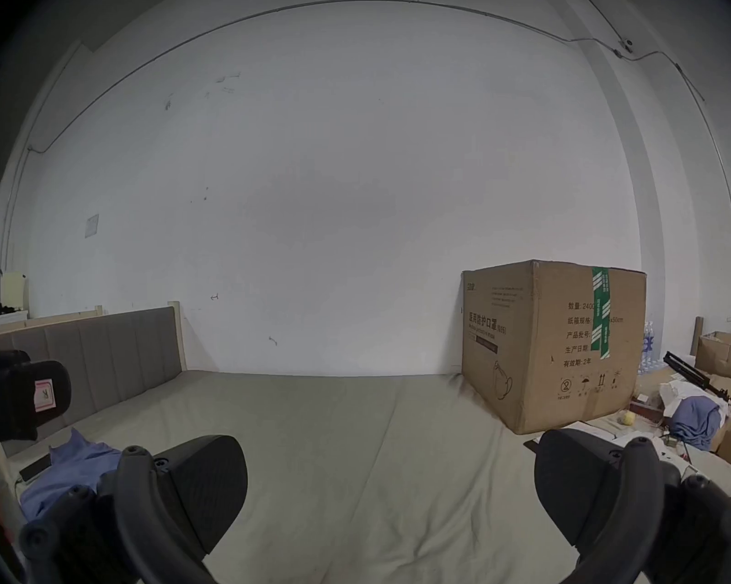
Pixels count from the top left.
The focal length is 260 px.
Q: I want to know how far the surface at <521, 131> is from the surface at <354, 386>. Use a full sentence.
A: A straight line from the surface at <521, 131> to the surface at <354, 386> would be 1621 millimetres long.
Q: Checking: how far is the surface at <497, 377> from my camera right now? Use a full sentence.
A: The estimated depth of the surface at <497, 377> from the camera is 762 millimetres.
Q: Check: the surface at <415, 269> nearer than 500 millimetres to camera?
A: no
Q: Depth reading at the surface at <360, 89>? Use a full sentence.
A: As far as I can tell, the surface at <360, 89> is 1192 millimetres from the camera.
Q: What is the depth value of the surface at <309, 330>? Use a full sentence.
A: From the viewpoint of this photo, the surface at <309, 330> is 1217 millimetres away.
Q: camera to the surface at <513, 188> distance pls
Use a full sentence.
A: As far as I can tell, the surface at <513, 188> is 1151 millimetres from the camera.
